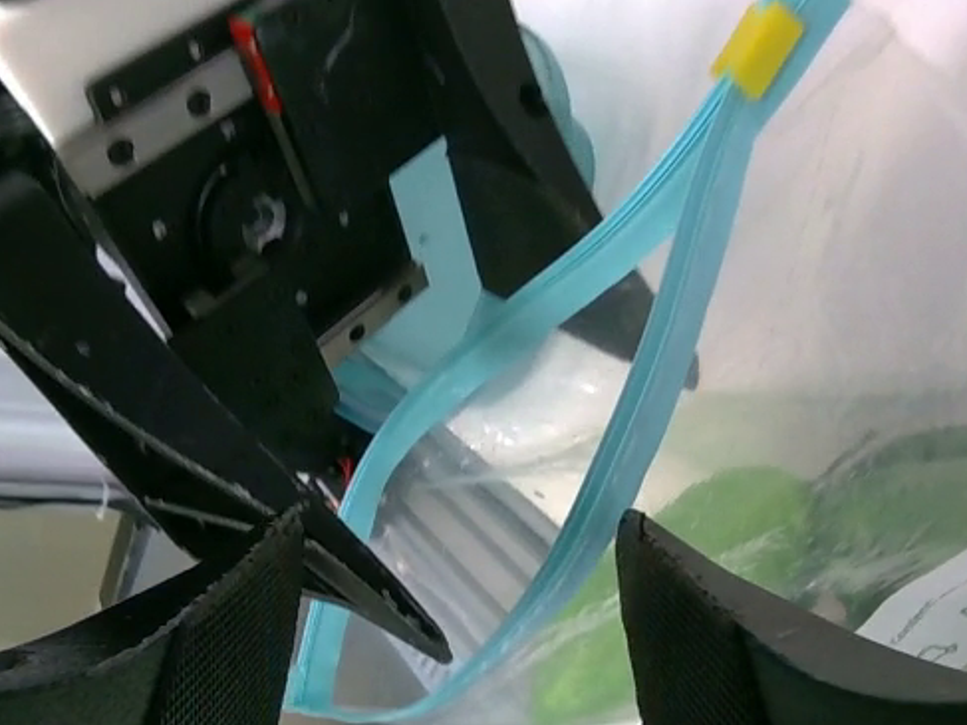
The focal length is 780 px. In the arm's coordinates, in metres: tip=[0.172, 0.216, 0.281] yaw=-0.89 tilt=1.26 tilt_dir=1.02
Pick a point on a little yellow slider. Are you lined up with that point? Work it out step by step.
Little yellow slider: pixel (755, 42)
Spot straight below the gripper: (905, 573)
Offset right in the picture ≈ 0.059 m, ignoring height (the point only appears left of the landing spot because of the viewpoint)
Offset up in the picture ≈ 0.086 m
Picture right, in the arm's axes = (cos(yaw), sin(yaw)) = (cos(-0.89), sin(-0.89)) = (0.629, -0.777)
Picture up, in the arm's axes = (-sin(yaw), cos(yaw)) = (0.777, 0.629)
Move = offset right · picture right + offset up · picture up = 0.059 · (0.629, -0.777) + 0.086 · (0.777, 0.629) = (0.104, 0.008) m
Target = tip + move = (0.172, 0.216) + (0.104, 0.008) = (0.276, 0.224) m
Length of the move = √(0.104² + 0.008²) = 0.104 m
Lined up (within 0.02 m)? 0.104 ≥ 0.02, so no
